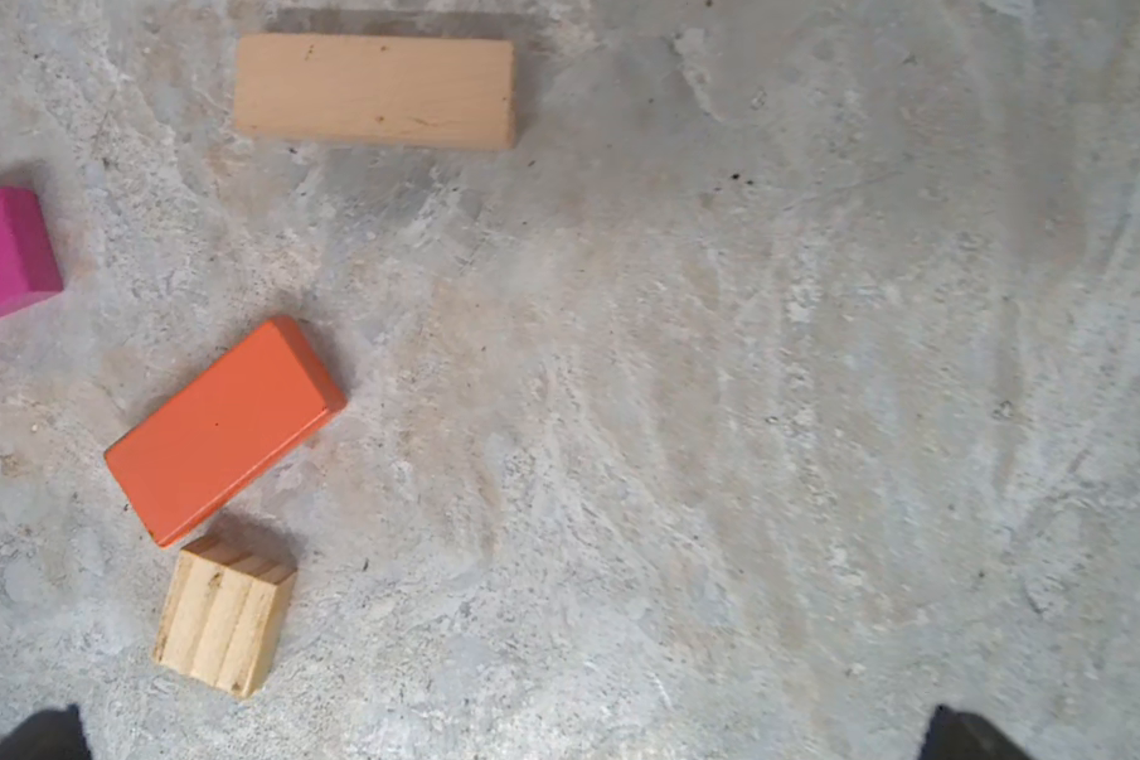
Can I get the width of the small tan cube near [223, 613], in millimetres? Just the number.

31

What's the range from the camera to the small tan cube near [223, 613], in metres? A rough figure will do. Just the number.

0.23

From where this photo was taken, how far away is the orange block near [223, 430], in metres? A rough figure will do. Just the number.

0.23

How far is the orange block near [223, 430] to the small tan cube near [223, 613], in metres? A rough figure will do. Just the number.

0.05

